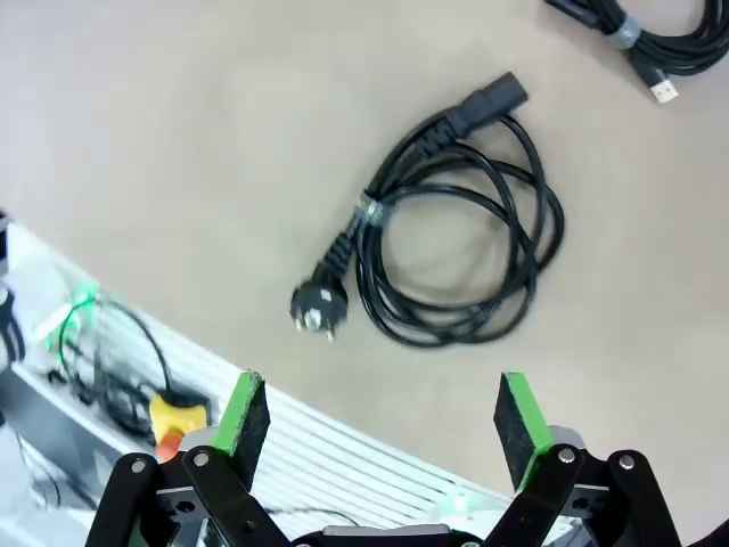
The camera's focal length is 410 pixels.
**Question:** How far off is the spot at pixel <204, 83> from whoever took this picture? (in centimetres) Answer in a sentence.
**Answer:** I'd say 23.0 cm.

**Question:** Work out how far the spot at pixel <571, 259> is from the camera's viewpoint. (in centimetres) Answer in a sentence.
**Answer:** It's 23.5 cm away.

**Question:** For this image, is the camera closer to the spot at pixel <609, 324> or not, when compared with the spot at pixel <245, 388>? Reply YES or NO.
**Answer:** NO.

**Question:** At what distance from the camera does the spot at pixel <326, 231> appear? (in centimetres) Tell me briefly.
**Answer:** About 25.9 cm.

**Question:** Which is further into the scene, the spot at pixel <337, 211> or the spot at pixel <474, 63>? Tell me briefly.
**Answer:** The spot at pixel <337, 211>, I'd say.

**Question:** What is the direct line distance between the spot at pixel <571, 259> and the spot at pixel <609, 324>? (in centimetres) Tell me briefly.
**Answer:** Somewhere around 5.8 cm.

